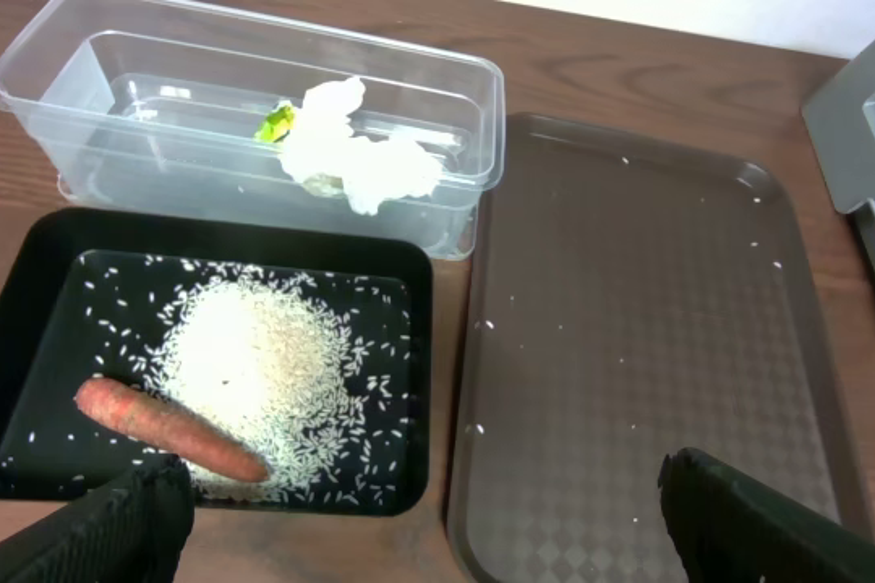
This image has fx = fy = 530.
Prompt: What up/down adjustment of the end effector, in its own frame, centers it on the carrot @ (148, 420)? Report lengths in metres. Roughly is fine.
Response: down 0.13

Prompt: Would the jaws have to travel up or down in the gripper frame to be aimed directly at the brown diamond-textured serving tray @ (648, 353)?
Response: down

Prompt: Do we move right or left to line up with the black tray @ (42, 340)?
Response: left

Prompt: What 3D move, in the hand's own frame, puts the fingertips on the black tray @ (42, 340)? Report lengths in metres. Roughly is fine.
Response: left 0.26; down 0.11; forward 0.23

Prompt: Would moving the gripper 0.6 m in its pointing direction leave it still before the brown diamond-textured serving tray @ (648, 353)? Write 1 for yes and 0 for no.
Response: 0

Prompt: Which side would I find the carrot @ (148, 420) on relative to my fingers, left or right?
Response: left

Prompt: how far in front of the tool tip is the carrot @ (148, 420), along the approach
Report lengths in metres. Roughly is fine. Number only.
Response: 0.18

